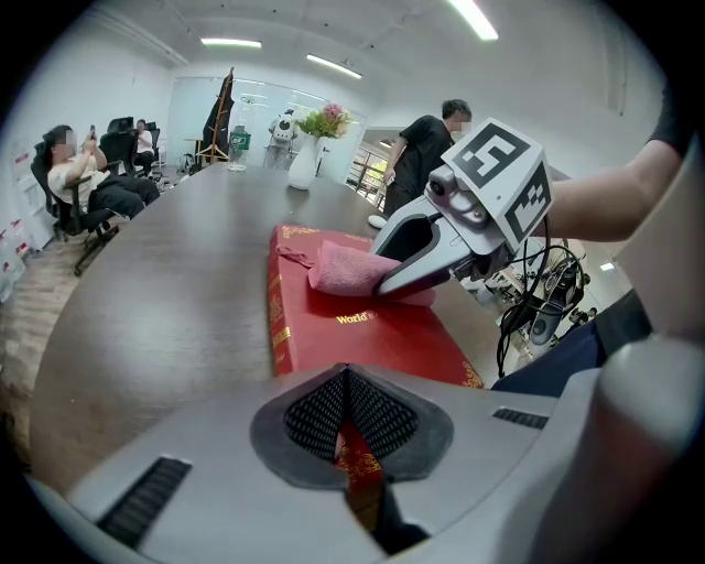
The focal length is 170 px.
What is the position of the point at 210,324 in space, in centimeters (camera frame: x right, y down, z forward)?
(-13.3, 4.1, 13.2)

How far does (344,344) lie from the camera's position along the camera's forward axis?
0.410 ft

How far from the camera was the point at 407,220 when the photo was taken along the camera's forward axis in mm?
171

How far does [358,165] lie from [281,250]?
6.004 metres

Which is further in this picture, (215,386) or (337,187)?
(337,187)

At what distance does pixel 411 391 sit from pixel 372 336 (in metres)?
0.073

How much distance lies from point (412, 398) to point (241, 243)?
0.286m

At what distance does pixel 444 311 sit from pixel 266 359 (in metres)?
0.309

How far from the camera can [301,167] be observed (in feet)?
1.742

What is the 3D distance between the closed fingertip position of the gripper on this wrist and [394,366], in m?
0.036

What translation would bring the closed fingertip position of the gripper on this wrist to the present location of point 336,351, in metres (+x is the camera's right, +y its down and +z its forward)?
(-0.017, -0.001, 0.008)

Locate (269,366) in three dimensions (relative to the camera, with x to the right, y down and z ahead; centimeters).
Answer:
(-6.9, 7.4, 12.8)

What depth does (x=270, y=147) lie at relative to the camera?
2.751 metres

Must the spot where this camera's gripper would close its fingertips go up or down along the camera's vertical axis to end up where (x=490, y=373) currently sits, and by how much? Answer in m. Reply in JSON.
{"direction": "down", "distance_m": 0.105}

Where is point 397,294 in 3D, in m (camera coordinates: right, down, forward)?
(0.049, 0.013, 0.163)

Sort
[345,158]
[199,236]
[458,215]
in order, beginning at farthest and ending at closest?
1. [345,158]
2. [199,236]
3. [458,215]

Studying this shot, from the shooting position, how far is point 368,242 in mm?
275

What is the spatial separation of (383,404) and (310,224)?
14.72 inches

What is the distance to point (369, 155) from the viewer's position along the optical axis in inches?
180.95

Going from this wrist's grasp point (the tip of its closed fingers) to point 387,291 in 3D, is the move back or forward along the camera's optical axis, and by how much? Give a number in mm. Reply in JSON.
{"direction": "forward", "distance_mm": 49}

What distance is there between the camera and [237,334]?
0.449ft

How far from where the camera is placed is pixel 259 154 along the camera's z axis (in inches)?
115.56

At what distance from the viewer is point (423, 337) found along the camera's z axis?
155 millimetres

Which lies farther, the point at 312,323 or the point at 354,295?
the point at 354,295

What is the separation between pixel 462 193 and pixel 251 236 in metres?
0.302

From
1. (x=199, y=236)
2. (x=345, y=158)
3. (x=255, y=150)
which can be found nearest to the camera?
(x=199, y=236)

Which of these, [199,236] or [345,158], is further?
[345,158]
